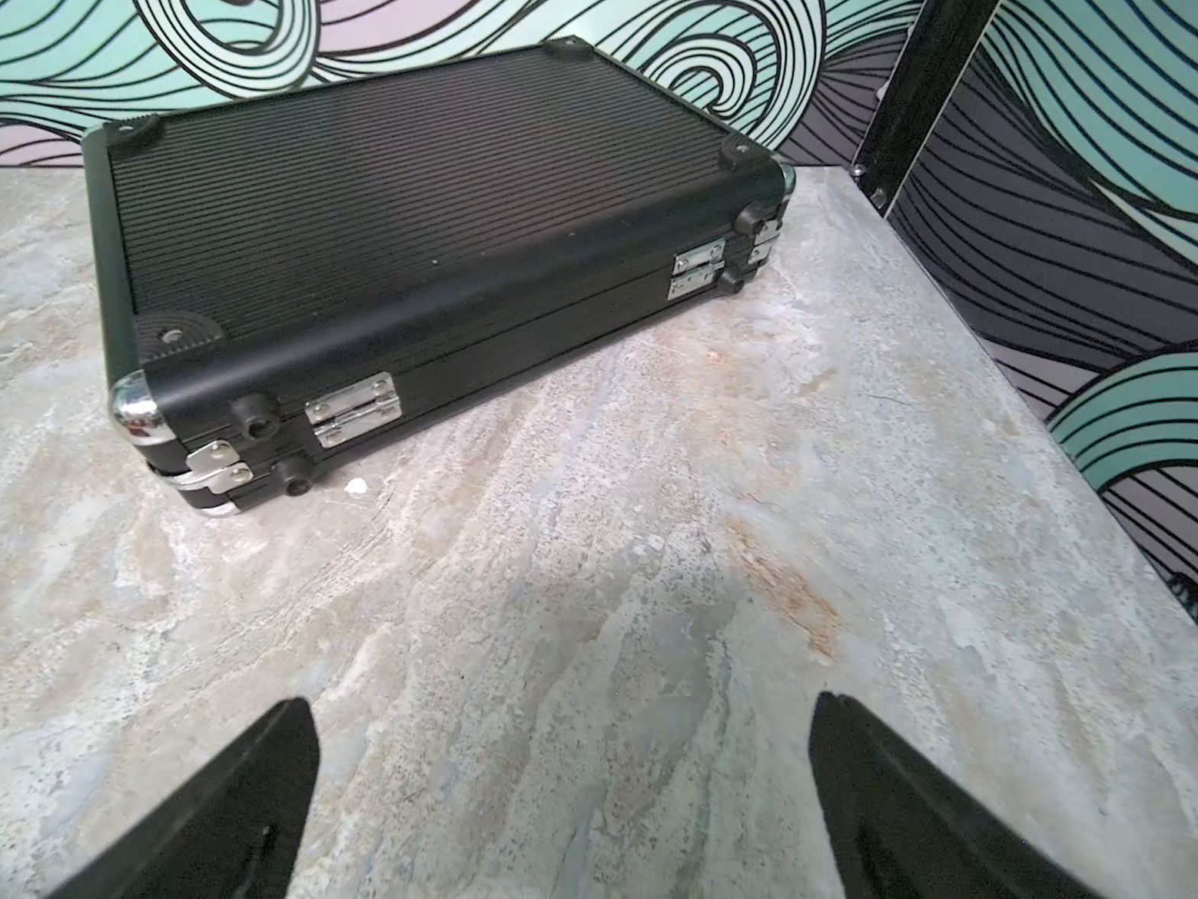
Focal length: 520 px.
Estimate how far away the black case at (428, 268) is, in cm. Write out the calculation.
True size: about 30.7 cm
Edges: (103, 331), (790, 198)
Size in the image = sqrt((790 - 103)^2 + (331 - 198)^2) = 700 px
Distance = focal length * true size / size in the image = 520 * 30.7 / 700 = 22.8 cm
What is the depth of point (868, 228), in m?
0.347
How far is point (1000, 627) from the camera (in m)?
0.187
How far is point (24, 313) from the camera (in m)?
0.254
